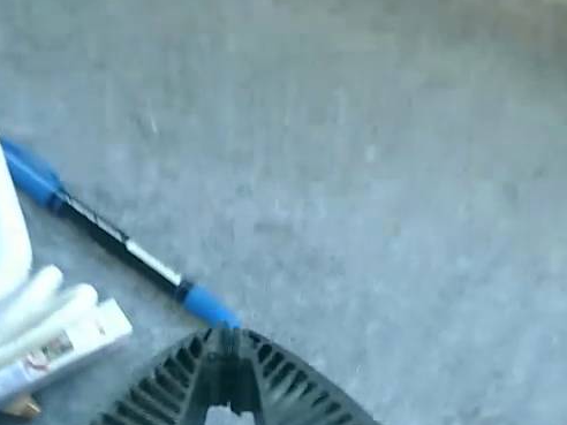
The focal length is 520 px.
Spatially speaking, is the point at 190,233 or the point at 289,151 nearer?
the point at 190,233

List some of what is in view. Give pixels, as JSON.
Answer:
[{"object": "bundled white cable", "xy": [35, 334]}]

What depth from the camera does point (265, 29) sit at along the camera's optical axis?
13.46 inches

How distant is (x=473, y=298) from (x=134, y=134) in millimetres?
199

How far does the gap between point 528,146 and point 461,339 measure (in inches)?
6.38

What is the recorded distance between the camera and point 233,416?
0.214 metres

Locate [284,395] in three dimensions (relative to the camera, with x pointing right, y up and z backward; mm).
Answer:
(0, -35, -99)

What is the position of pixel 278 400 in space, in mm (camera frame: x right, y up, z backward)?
(-1, -36, -98)

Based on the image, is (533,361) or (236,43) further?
(236,43)

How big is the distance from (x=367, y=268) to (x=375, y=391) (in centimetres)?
6.2

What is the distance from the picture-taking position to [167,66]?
0.988ft

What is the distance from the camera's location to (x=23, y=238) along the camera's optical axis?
19.5 centimetres

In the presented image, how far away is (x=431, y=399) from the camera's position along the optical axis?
0.243m

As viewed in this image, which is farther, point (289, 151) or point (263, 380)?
point (289, 151)

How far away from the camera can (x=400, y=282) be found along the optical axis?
27.1cm

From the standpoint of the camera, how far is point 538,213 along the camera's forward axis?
1.078 ft

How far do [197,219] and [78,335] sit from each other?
83 millimetres

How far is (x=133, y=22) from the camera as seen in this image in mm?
310
